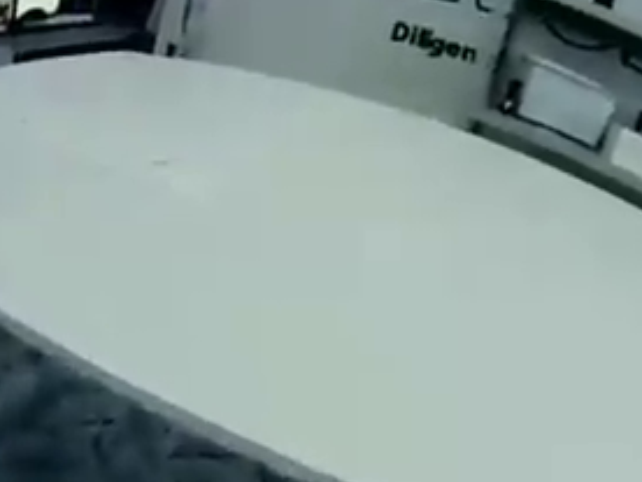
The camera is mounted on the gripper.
What's the z-distance of the table at x=515, y=371 from the camera, in cm? 21.0 cm
Compute the depth of the spot at pixel x=336, y=417 in camera coordinates. (in cm) 16.2 cm
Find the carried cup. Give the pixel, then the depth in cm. This photo doesn't show any carried cup.
